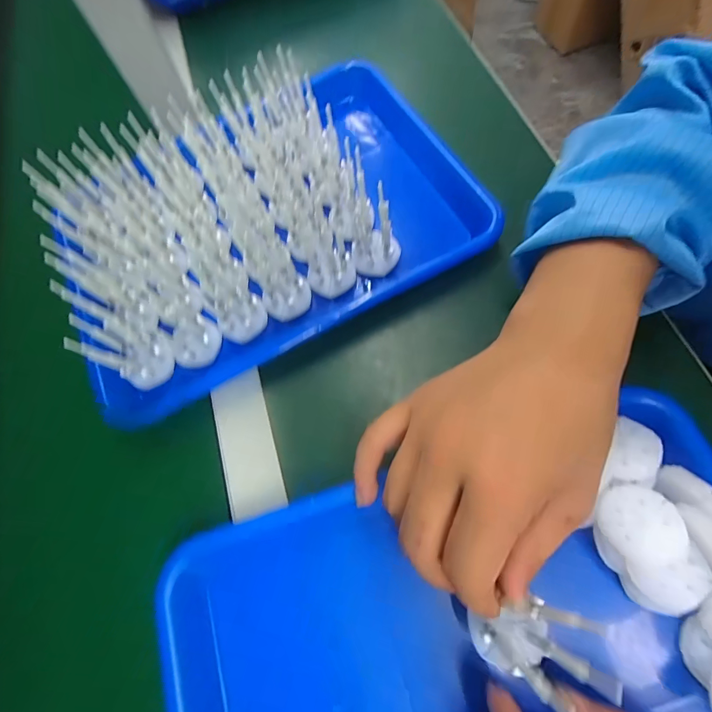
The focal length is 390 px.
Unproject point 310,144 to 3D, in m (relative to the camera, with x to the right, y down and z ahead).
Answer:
(-0.041, -0.188, 0.340)

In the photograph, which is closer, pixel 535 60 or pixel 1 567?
pixel 1 567

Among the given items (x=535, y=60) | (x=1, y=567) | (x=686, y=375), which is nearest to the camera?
(x=686, y=375)

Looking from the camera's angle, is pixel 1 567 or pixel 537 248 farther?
pixel 1 567

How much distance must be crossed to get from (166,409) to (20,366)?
424mm

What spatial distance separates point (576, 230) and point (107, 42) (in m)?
0.39

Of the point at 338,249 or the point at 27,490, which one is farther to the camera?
the point at 27,490

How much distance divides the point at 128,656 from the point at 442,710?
458 millimetres

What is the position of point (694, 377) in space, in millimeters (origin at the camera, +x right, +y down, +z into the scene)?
(234, 14, 272)

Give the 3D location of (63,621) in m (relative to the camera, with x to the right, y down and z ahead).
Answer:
(-0.356, 0.323, 0.469)

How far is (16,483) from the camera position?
0.50 m

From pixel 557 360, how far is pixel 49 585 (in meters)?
0.64

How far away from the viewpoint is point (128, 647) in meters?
0.49

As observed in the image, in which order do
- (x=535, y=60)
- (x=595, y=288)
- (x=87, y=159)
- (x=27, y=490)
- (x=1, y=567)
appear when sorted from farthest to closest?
(x=535, y=60)
(x=27, y=490)
(x=1, y=567)
(x=87, y=159)
(x=595, y=288)

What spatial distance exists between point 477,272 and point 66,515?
0.63 meters

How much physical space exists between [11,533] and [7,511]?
28mm

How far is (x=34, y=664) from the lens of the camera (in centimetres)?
42.5

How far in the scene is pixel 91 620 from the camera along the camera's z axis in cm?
48.7

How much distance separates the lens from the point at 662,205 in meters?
0.21

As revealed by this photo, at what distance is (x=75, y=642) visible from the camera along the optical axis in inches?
18.18

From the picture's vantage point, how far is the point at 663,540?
0.20 m

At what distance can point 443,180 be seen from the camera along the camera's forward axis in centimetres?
32.8

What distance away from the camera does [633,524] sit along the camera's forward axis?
21.0 cm
